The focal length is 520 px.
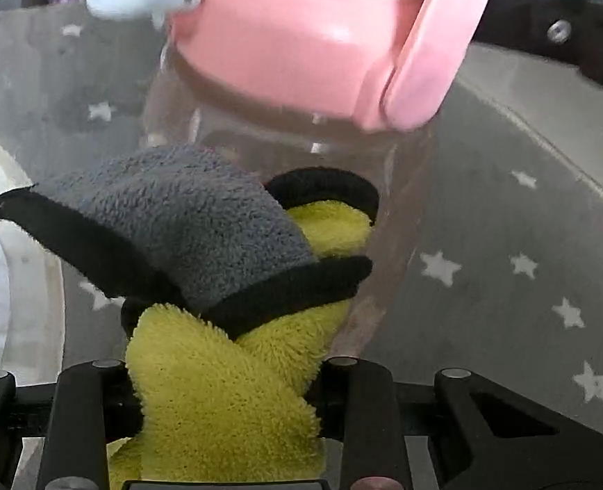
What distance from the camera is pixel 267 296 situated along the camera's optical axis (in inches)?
4.10

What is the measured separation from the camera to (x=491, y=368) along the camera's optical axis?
267 millimetres

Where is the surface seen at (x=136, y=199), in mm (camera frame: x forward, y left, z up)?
(105, 34, 9)

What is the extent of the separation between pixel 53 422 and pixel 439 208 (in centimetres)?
31.5

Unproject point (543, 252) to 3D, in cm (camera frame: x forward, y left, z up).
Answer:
(34.6, -17.4, -0.7)

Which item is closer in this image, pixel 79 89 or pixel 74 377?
pixel 74 377

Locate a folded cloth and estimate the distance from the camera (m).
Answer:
(212,287), 0.104 m

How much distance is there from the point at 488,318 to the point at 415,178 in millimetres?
124

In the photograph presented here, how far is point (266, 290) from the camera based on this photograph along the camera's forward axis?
10.4 cm

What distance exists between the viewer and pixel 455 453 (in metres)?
0.081

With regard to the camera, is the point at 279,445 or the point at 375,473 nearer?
the point at 375,473

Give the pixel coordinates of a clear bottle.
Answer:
(366,169)

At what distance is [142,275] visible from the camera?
10.5cm

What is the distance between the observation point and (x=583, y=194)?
41.8 centimetres

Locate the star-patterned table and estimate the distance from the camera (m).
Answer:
(538, 258), 0.341 m

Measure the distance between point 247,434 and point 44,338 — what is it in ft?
0.559

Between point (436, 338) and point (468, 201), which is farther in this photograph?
point (468, 201)

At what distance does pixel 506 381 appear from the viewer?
26.3 cm

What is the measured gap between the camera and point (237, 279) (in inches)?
4.10

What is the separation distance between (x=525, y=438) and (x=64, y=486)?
71 millimetres
